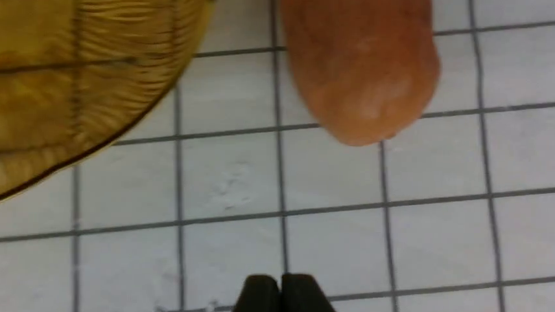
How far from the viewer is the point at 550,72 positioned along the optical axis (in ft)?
0.939

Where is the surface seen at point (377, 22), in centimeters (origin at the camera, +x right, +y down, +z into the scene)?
(3.9, -5.2, 23.0)

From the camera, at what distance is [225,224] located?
0.273 meters

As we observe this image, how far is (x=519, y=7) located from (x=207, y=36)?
15.1 cm

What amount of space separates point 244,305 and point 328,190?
0.179m

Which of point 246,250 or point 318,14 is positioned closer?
point 318,14

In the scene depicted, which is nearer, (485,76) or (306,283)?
(306,283)

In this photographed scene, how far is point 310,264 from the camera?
27.2 cm

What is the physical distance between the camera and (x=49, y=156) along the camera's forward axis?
257 millimetres

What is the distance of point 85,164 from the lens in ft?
0.899

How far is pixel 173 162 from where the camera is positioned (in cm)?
27.5

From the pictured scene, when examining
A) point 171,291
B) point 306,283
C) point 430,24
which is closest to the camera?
point 306,283

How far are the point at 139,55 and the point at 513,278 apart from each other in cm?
20.3

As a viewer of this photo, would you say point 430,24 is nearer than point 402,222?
Yes

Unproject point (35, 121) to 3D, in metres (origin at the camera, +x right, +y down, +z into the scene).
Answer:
(-0.113, -0.016, 0.273)

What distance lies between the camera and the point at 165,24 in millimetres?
279

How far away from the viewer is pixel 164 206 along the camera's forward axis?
273mm

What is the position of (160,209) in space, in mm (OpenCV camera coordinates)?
(-55, 25, 272)

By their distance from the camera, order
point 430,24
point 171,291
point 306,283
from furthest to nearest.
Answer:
1. point 171,291
2. point 430,24
3. point 306,283

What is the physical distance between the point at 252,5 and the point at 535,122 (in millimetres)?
145

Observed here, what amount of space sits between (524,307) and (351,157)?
0.104 m

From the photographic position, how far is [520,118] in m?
0.283

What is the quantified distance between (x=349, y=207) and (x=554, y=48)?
4.90 inches
